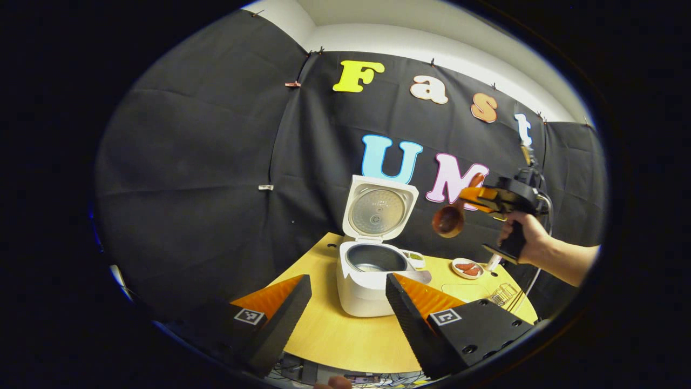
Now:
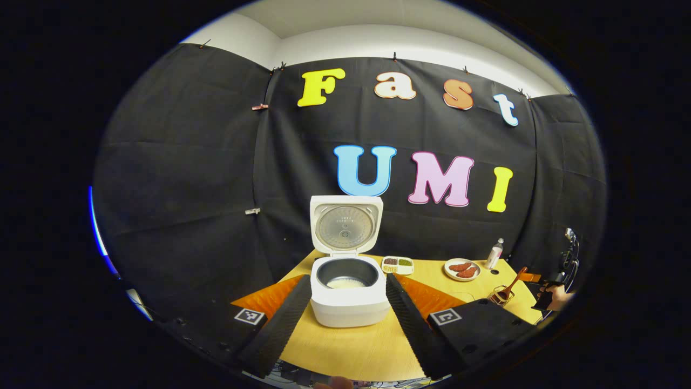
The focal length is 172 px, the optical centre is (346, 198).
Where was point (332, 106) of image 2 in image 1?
[367, 96]
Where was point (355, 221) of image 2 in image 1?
[389, 207]
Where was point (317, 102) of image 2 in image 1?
[353, 90]
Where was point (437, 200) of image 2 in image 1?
[452, 201]
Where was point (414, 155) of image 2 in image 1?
[438, 156]
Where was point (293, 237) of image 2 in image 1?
[301, 221]
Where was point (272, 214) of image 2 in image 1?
[285, 193]
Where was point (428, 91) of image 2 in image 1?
[458, 99]
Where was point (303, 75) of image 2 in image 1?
[342, 63]
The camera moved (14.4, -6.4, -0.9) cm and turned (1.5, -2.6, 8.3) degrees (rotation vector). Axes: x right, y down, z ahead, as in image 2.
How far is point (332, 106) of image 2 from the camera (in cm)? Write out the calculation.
Match in image 1: (367, 96)
Lens distortion: too large to triangulate
Depth by eye ≈ 83.1 cm
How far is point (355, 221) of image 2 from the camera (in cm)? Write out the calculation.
Match in image 1: (389, 207)
Lens distortion: small
With the camera's turn undone = (389, 207) rotated by (-1.5, 2.6, -8.3) degrees = (399, 205)
Shift in x = 399 − 355 = 44 px
Pixels from centre = 399 − 346 = 53 px
Depth = (focal length × move right − pixels from centre × move ahead) / shift = (172 × 14.4 − 53 × (-0.9)) / 44 = (2476.8 − (-47.7)) / 44 = 2524.5 / 44 = 57.4 cm
